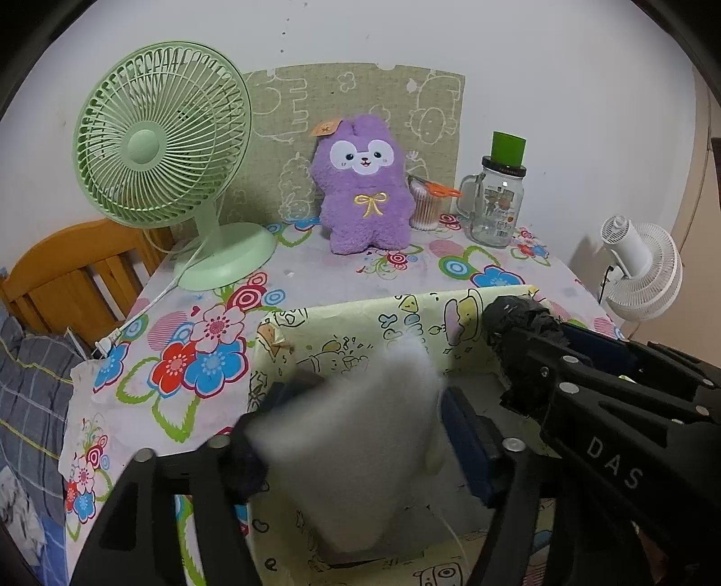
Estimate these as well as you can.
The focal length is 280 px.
From where the camera stands, is the surface at (479, 396) or the surface at (585, 253) closer?
Answer: The surface at (479, 396).
The surface at (572, 280) — depth in metres?
Answer: ~0.354 metres.
How distant is the surface at (572, 280) from the surface at (225, 264) in metres?
Answer: ~0.527 metres.
Find the distance between the surface at (240, 154) and the camera. Report lengths in metres.
Answer: ~0.237 metres.
The surface at (198, 119) and the surface at (240, 154): distance in metres?
Answer: ~0.068 metres.
how far apart the surface at (585, 253) and the surface at (479, 396)
Report lengths in metres.
Answer: ~0.747 metres.
Compared with the surface at (198, 119), is the surface at (267, 299) closer to the camera? (yes/no)
Answer: No.
